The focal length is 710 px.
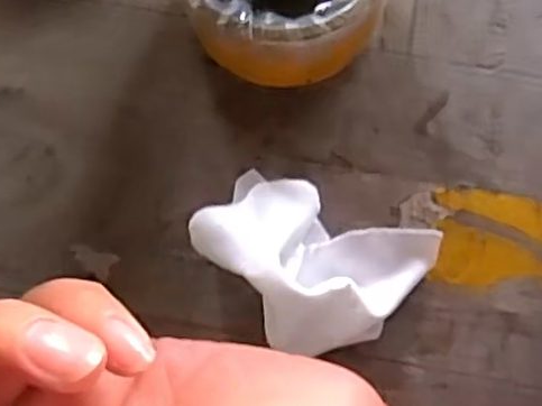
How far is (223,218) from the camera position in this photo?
0.259 m

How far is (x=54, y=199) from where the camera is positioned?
11.59 inches

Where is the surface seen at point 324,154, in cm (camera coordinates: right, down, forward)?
(2.2, -2.0, 29.6)

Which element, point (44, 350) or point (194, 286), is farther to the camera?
point (194, 286)

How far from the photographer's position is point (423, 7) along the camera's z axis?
0.303m

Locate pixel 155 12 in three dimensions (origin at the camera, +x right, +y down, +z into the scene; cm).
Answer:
(-5.0, -8.2, 30.9)

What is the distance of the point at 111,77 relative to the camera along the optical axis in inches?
12.06

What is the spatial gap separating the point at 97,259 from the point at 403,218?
0.411 ft

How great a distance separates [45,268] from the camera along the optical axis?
0.289 meters

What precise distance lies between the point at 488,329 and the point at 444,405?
35mm

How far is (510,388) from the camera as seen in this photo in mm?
276

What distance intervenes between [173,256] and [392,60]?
12.3 centimetres

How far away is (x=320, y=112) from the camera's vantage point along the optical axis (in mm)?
301

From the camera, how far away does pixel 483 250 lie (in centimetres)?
28.6

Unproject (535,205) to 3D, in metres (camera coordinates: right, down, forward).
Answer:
(0.108, 0.001, 0.289)

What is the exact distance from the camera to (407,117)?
297 millimetres

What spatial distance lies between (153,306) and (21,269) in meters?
0.055

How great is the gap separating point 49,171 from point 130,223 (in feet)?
0.133
